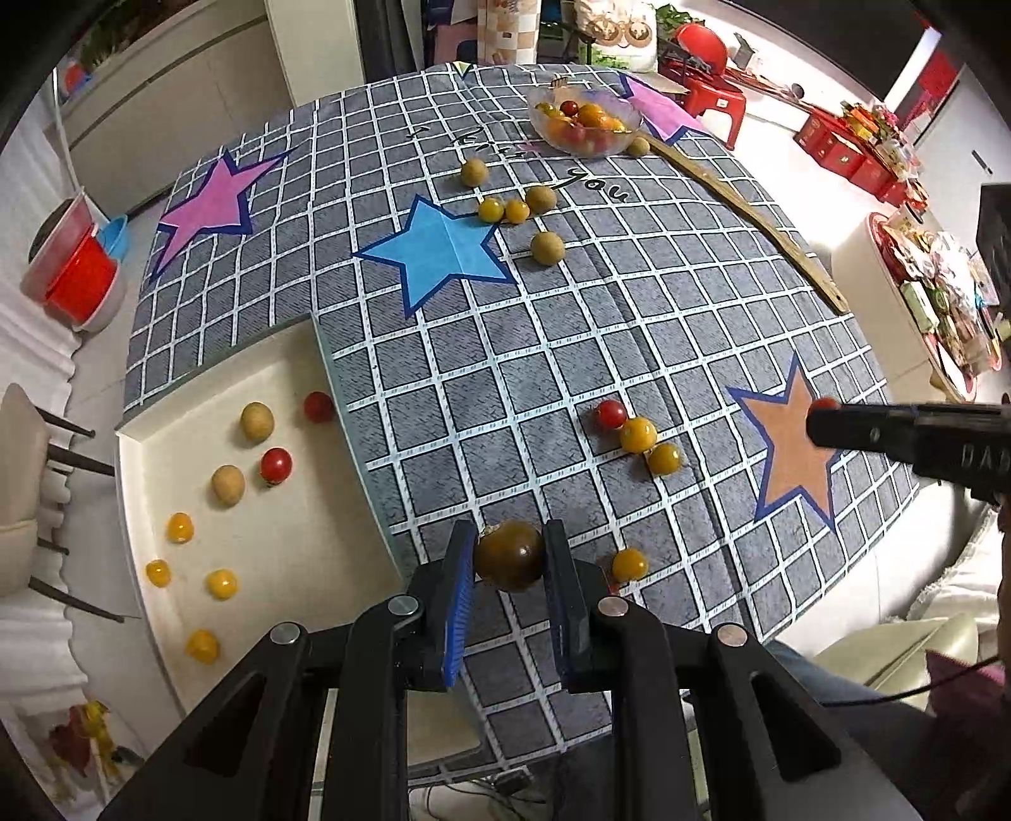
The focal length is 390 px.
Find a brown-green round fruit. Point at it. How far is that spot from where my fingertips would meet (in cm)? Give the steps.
Where the fingertips would meet: pixel (508, 532), depth ≈ 13.1 cm
Brown-green round fruit: pixel (510, 548), depth ≈ 11.1 cm
Forward = object depth - fingertip depth = 11.1 - 13.1 = -2.0 cm
Right of the fingertips ≈ 0.1 cm
Down from the fingertips ≈ 0.0 cm
Straight-line distance = sqrt(forward^2 + right^2 + down^2) = sqrt((-2.0)^2 + 0.1^2 + 0.0^2) = 2.0 cm
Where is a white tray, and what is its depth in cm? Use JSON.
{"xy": [307, 551], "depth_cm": 21.5}
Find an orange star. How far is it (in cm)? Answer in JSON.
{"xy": [798, 468], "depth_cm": 25.4}
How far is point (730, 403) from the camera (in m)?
0.266
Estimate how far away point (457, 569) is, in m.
0.094
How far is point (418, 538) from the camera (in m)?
0.227
